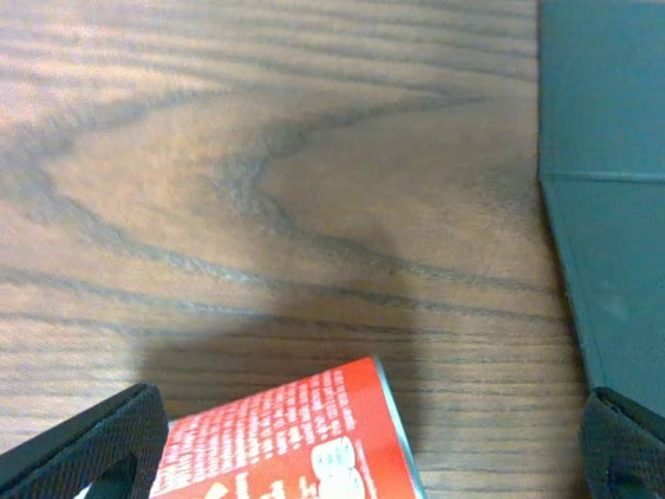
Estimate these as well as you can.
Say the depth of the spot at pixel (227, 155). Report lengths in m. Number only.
0.183

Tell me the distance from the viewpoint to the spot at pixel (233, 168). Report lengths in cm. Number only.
18.2

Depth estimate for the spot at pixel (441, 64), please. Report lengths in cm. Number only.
18.3

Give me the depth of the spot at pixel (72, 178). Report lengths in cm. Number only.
18.3

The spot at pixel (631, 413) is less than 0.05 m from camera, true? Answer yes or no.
No.

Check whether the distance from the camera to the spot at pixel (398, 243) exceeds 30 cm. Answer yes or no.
No.

